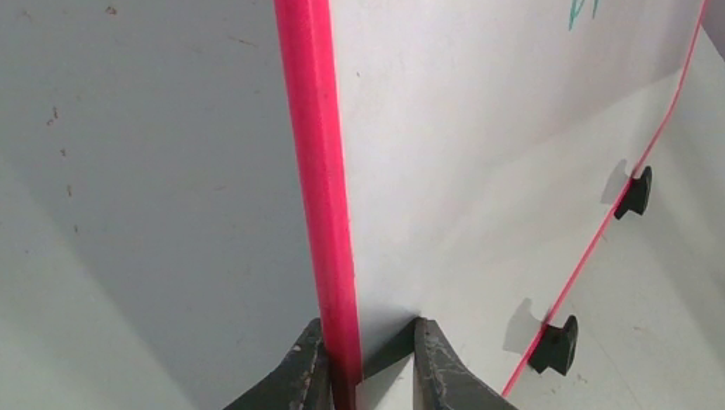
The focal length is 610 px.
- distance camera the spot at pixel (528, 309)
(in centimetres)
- Approximately 25.9cm
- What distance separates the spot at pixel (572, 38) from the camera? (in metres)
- Approximately 0.189m
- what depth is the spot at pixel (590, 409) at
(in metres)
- Approximately 0.320m
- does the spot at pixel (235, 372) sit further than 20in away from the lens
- No
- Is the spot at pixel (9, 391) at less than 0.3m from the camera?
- Yes
